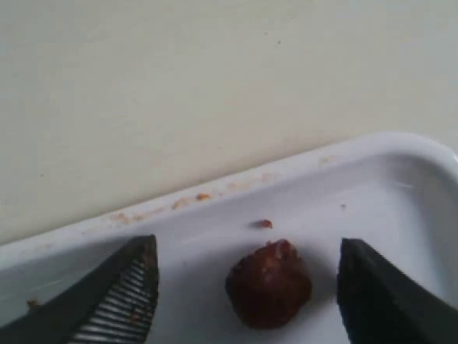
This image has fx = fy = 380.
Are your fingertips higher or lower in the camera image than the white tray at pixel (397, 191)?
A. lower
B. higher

A.

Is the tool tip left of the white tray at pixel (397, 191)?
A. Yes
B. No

A.

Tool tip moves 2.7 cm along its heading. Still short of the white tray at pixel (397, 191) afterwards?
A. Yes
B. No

B.

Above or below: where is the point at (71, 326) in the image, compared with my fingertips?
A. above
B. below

B.

